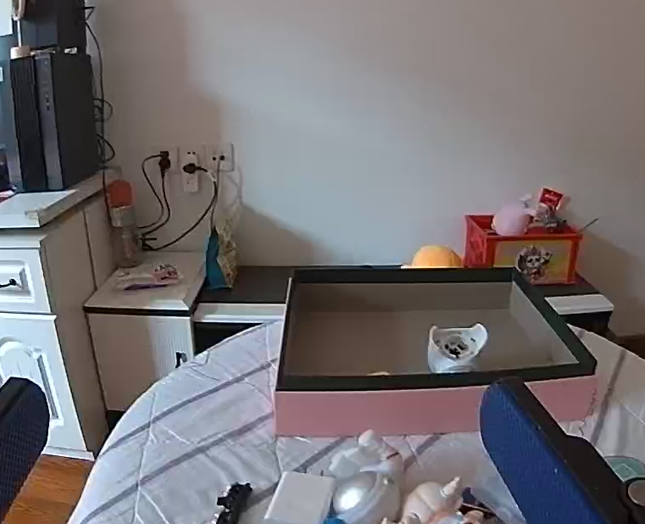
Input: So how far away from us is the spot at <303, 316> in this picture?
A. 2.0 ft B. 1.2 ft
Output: A
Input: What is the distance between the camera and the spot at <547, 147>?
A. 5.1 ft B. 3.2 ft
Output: A
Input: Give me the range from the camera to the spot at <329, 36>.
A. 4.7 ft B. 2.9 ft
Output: A
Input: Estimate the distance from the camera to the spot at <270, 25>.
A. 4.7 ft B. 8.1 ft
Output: A
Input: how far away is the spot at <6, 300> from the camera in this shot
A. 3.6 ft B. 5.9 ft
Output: A
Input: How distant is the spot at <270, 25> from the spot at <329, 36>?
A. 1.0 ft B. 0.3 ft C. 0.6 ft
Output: C
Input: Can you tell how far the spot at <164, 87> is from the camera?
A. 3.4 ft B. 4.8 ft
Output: B
